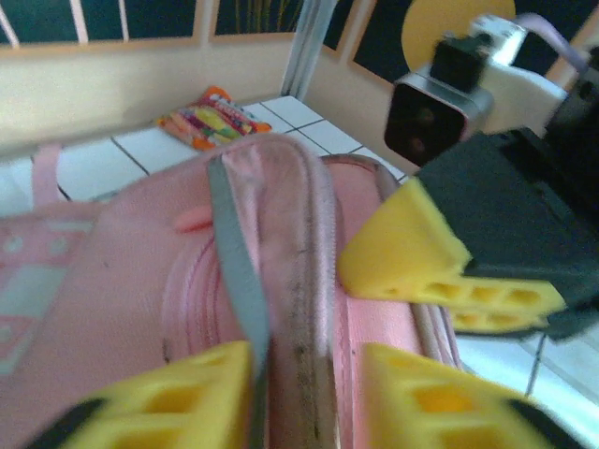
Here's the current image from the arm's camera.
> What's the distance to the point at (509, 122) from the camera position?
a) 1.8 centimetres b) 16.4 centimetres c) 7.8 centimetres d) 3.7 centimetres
b)
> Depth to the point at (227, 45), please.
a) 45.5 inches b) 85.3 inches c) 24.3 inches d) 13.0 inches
c)
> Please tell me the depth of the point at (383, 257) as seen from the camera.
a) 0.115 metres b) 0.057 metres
a)
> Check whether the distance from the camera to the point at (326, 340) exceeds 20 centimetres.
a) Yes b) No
b)
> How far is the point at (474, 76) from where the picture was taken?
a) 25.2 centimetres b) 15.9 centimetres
b)
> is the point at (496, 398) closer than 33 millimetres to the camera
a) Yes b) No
b)
